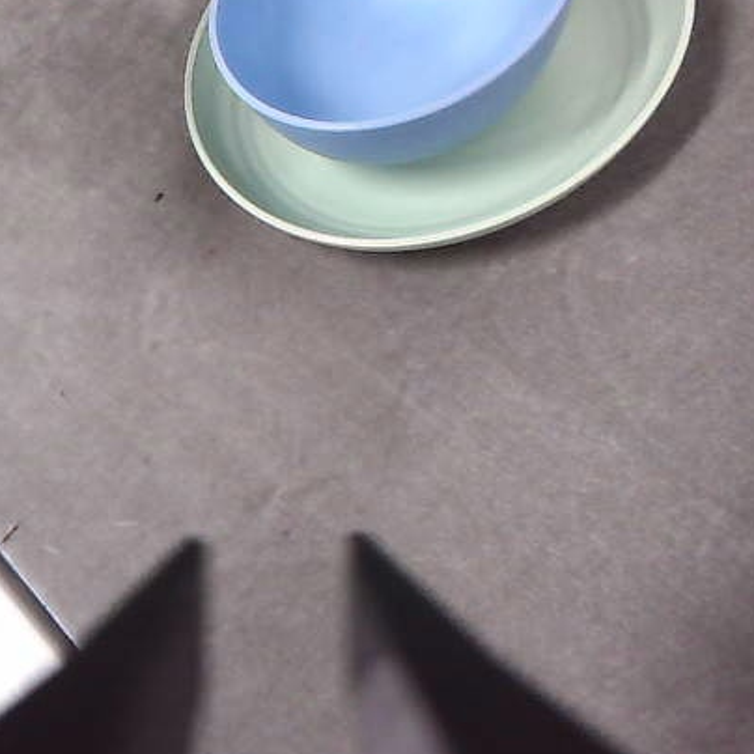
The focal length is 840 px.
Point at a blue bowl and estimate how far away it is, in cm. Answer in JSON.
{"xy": [379, 36], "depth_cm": 36.6}
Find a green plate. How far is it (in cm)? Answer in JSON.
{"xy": [607, 75], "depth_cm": 31.6}
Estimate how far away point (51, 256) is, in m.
0.384
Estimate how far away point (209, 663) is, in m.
0.287
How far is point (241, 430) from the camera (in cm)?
31.9
